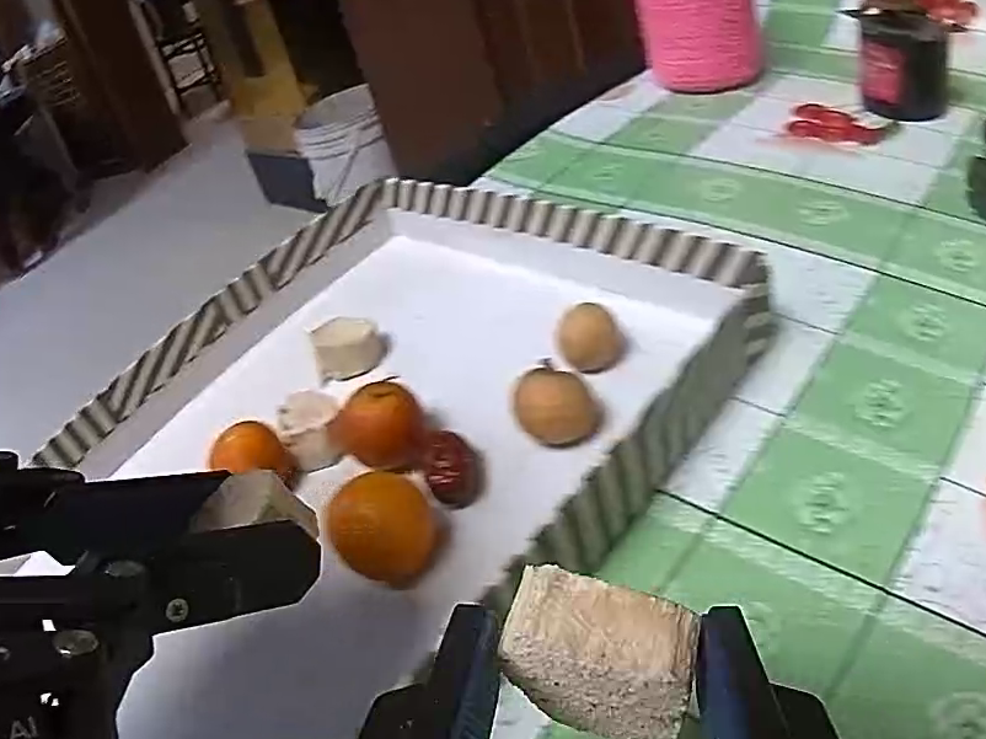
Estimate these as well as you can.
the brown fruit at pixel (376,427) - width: 31 millimetres.
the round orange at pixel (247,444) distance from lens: 254 millimetres.
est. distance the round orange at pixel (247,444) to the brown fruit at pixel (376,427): 53 millimetres.
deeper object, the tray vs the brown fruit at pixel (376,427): The tray.
